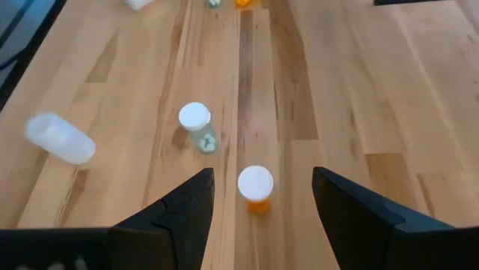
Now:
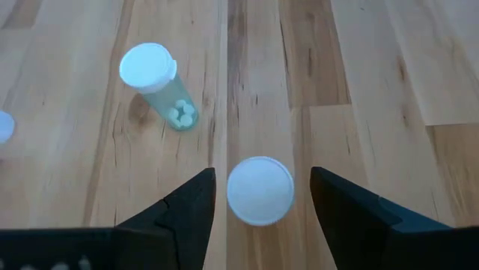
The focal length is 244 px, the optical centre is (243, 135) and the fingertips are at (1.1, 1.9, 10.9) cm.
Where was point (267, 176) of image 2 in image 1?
[259, 181]
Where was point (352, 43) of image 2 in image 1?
[321, 100]
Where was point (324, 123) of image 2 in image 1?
[300, 151]
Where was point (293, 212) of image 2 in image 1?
[277, 208]
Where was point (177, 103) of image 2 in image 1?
[205, 136]
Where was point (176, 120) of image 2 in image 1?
[203, 147]
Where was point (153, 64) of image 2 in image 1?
[197, 115]
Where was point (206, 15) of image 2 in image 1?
[224, 78]
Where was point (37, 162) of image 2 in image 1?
[111, 172]
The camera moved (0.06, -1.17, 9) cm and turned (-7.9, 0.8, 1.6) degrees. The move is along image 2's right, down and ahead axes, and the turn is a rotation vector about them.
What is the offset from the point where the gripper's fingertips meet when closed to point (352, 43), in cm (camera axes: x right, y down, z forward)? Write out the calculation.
Same point in image 1: (321, 100)
Lens distortion: small
Corrected for the turn = (321, 100) rotated by (7.9, -0.8, -1.6) degrees = (318, 63)
Shift in x = 318 − 352 = -34 px
Pixels from centre = 318 − 243 = 75 px
Depth = (focal length × move right − pixels from centre × move ahead) ÷ shift = (244 × 0.06 − 75 × 9) ÷ (-34) = (14.64 − 675) ÷ (-34) = -660.36 ÷ (-34) = 19.4 cm
Right of the camera ≈ 8.8 cm
Down from the camera ≈ -7.4 cm
From the fingertips = (right, down, depth) − fingertips = (8.8, -7.4, 19.4) − (1.1, 1.9, 10.9) = (7.7, -9.3, 8.5) cm
Between the fingers? no
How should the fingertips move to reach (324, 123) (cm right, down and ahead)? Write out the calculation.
Same point in image 1: (300, 151)
Lens distortion: small
Corrected for the turn = (300, 151) rotated by (7.9, -0.8, -1.6) degrees = (296, 116)
Shift in x = 296 − 324 = -28 px
Pixels from centre = 296 − 243 = 53 px
Depth = (focal length × move right − pixels from centre × move ahead) ÷ shift = (244 × 0.06 − 53 × 9) ÷ (-28) = (14.64 − 477) ÷ (-28) = -462.36 ÷ (-28) = 16.5 cm
Right of the camera = (x − centre x) × depth ÷ focal length = (324 − 243) × 16.5 ÷ 244 = 5.5 cm
Down from the camera = (y − centre y) × depth ÷ focal length = (123 − 135) × 16.5 ÷ 244 = -0.8 cm
From the fingertips = (right, down, depth) − fingertips = (5.5, -0.8, 16.5) − (1.1, 1.9, 10.9) = (4.4, -2.7, 5.6) cm
Between the fingers? no
